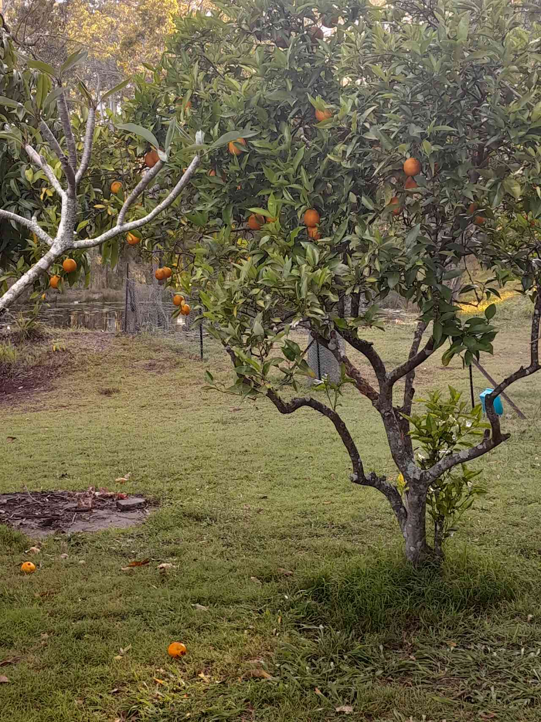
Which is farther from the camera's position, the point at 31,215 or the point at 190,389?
the point at 190,389

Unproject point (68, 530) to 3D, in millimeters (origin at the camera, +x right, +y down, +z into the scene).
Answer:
(-1311, 1101, 4445)

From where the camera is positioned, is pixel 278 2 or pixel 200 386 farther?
pixel 200 386

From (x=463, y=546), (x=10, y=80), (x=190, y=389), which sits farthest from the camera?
(x=190, y=389)

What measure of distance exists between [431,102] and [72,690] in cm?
264

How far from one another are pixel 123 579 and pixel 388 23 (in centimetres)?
295

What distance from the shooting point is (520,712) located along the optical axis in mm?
2512

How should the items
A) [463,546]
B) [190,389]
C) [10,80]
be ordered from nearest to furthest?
[10,80]
[463,546]
[190,389]

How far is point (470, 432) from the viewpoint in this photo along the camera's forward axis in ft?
10.6

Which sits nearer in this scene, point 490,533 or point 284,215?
point 284,215

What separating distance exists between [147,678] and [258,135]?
2225 mm

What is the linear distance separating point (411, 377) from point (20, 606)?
226 centimetres

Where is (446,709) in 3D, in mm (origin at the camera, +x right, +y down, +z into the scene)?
(650, 1288, 2527)

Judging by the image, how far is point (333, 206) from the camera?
111 inches

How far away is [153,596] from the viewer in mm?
3424

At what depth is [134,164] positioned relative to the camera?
132 inches

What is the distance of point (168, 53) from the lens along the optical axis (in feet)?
10.5

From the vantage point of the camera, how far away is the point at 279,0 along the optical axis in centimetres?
278

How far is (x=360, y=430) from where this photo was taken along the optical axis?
701 centimetres

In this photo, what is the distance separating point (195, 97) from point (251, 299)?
1.03m

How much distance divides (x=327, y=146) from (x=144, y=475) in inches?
146

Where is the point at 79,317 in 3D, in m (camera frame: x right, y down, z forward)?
(-4.11, -0.93, 14.72)

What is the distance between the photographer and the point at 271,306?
2.59 meters
